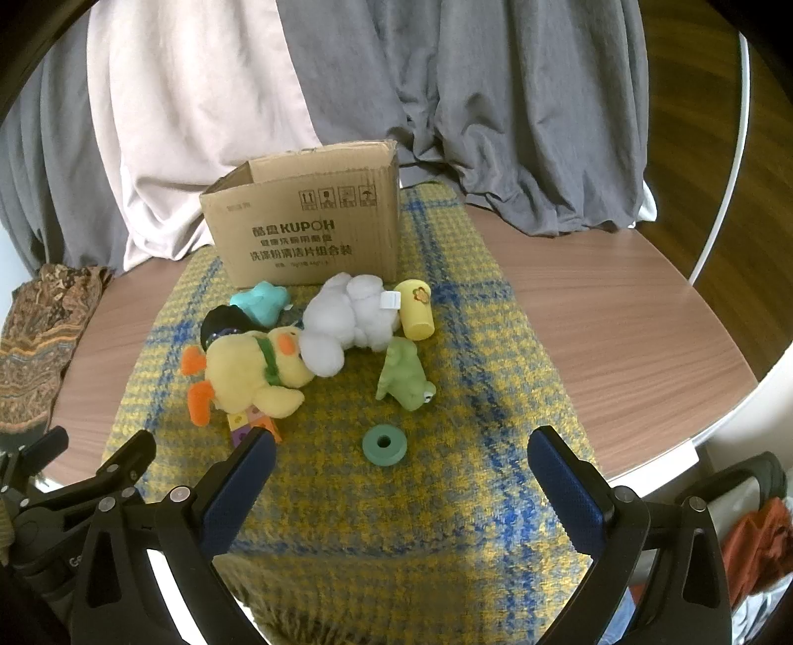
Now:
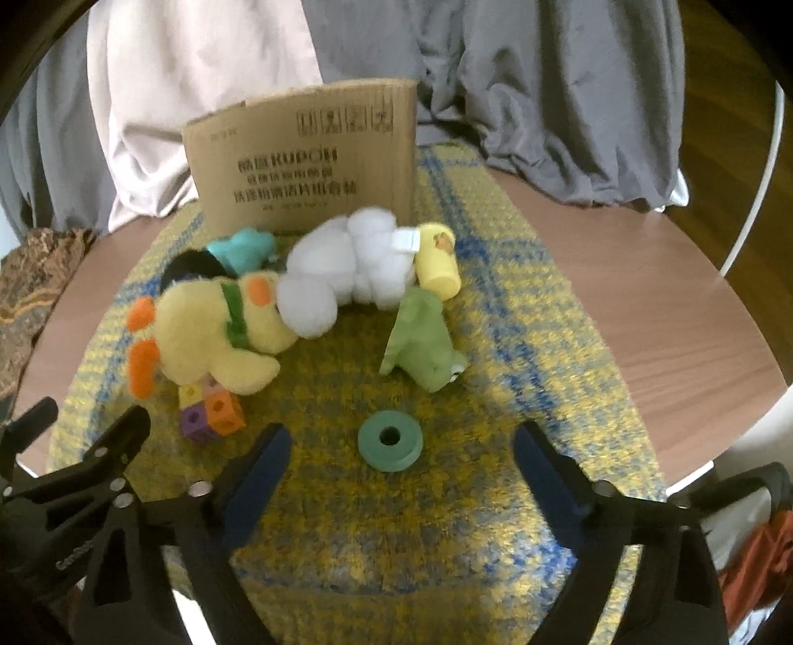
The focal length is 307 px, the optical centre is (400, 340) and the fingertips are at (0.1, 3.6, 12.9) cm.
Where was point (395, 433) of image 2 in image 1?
[387, 439]
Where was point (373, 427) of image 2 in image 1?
[372, 436]
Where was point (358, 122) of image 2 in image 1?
[349, 199]
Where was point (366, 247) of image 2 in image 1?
[361, 308]
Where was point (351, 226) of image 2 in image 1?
[349, 290]
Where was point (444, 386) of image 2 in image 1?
[420, 406]
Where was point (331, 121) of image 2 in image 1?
[327, 198]
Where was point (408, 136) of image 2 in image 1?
[390, 207]
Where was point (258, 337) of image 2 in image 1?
[288, 377]
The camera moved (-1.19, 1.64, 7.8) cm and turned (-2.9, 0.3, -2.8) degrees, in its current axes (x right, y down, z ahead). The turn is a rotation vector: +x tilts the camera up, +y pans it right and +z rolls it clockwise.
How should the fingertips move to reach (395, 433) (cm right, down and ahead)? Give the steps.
In image 1: (387, 439)
Lens distortion: small
Without the rotation = (387, 439) rotated by (2.9, -0.3, 2.8) degrees = (381, 421)
Shift in x = 381 - 395 = -14 px
Pixels from centre = 381 - 400 = -19 px
Depth = (focal length · move right - pixels from centre · move ahead) / shift = (307 · (-1.19) - (-19) · 7.8) / (-14) = (-365.33 - (-148.2)) / (-14) = -217.13 / (-14) = 15.5 cm
Right of the camera = (x - centre x) · depth / focal length = (395 - 400) · 15.5 / 307 = -0.3 cm
Down from the camera = (y - centre y) · depth / focal length = (433 - 340) · 15.5 / 307 = 4.7 cm
Offset = (right, down, depth) - fingertips = (-0.3, 4.7, 15.5) - (0.1, 3.6, 12.9) = (-0.4, 1.1, 2.6) cm
Would the fingertips close on that exact spot? no
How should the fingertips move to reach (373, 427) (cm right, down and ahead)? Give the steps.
In image 1: (372, 436)
Lens distortion: small
Without the rotation = (372, 436) rotated by (2.9, -0.3, 2.8) degrees = (367, 418)
Shift in y = 418 - 427 = -9 px, too small to triangulate
Depth ≈ 15.9 cm
Right of the camera = (x - centre x) · depth / focal length = (373 - 400) · 15.9 / 307 = -1.4 cm
Down from the camera = (y - centre y) · depth / focal length = (427 - 340) · 15.9 / 307 = 4.5 cm
Offset = (right, down, depth) - fingertips = (-1.4, 4.5, 15.9) - (0.1, 3.6, 12.9) = (-1.5, 0.9, 3.0) cm
Would the fingertips close on that exact spot? no
